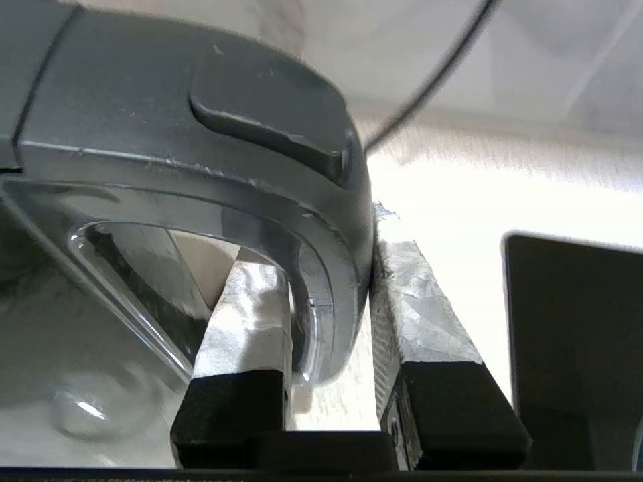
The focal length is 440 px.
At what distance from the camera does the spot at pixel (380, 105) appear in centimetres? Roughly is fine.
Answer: 33
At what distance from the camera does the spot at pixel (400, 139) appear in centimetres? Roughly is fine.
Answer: 34
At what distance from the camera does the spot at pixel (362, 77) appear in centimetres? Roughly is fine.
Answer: 31
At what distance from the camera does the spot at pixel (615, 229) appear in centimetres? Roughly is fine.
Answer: 32
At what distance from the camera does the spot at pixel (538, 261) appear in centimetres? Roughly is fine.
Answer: 31
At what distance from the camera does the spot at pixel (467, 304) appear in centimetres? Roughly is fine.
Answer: 29
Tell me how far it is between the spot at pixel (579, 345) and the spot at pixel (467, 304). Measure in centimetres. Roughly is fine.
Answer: 7
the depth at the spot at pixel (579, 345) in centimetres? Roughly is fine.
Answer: 28
